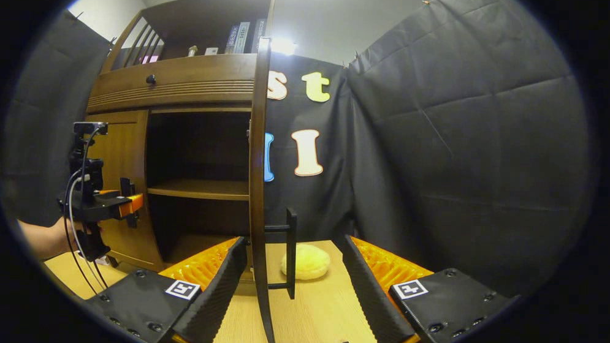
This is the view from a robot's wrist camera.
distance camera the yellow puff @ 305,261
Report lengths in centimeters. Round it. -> 60
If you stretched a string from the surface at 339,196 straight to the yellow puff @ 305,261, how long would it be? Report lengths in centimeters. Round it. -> 68
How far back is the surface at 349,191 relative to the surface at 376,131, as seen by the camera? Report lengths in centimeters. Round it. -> 19
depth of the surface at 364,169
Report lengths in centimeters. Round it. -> 107
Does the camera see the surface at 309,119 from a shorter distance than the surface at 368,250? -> Nope
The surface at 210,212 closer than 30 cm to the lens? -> Nope
